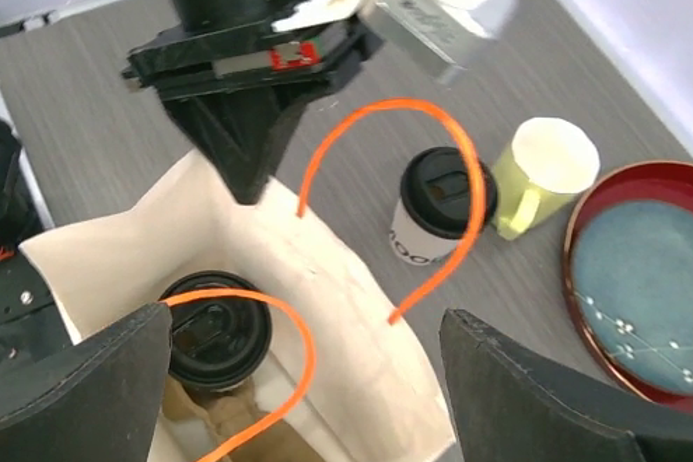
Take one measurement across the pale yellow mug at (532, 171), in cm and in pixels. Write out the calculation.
Real span: about 7.7 cm
Endpoints: (511, 142), (559, 207)
Apparent span = sqrt((559 - 511)^2 + (207 - 142)^2) = 81 px
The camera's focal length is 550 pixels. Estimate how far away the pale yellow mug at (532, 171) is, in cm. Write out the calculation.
Depth = focal length * real span / apparent span = 550 * 7.7 / 81 = 52.3 cm
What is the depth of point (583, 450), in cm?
7.3
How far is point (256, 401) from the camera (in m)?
0.487
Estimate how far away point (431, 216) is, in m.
0.465
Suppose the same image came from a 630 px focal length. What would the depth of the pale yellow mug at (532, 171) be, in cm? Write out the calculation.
Depth = focal length * real span / apparent span = 630 * 7.7 / 81 = 59.9 cm
